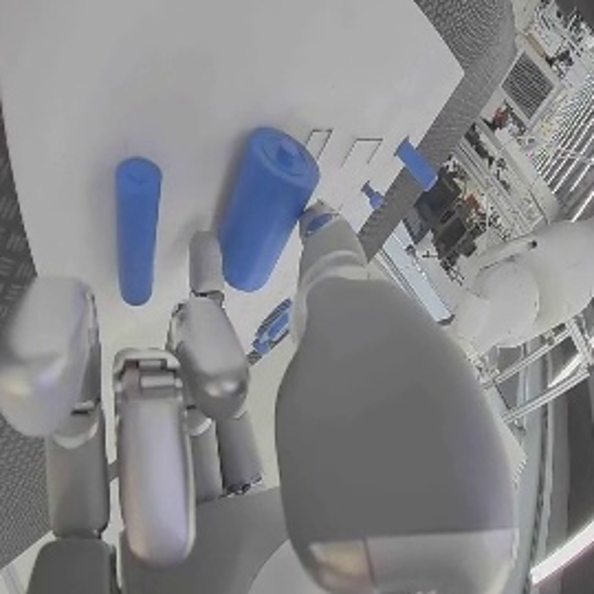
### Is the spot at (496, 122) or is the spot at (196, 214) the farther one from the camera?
spot at (496, 122)

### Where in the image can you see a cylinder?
(265, 210)

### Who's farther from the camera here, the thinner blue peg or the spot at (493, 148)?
spot at (493, 148)

